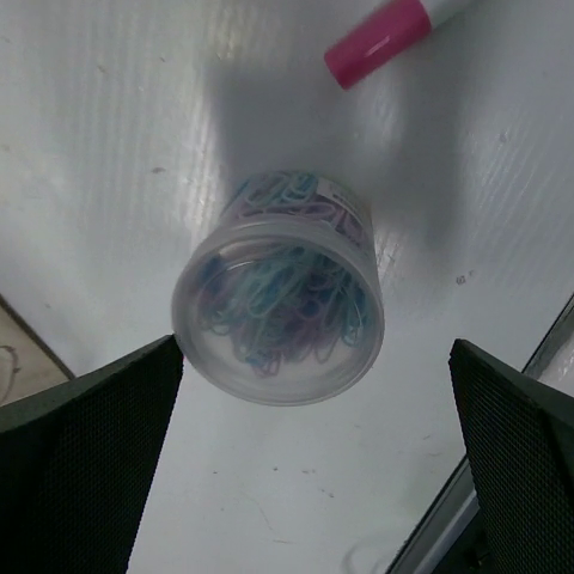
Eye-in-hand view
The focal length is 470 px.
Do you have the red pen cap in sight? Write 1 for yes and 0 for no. 1
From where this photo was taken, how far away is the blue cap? This photo doesn't show any blue cap.
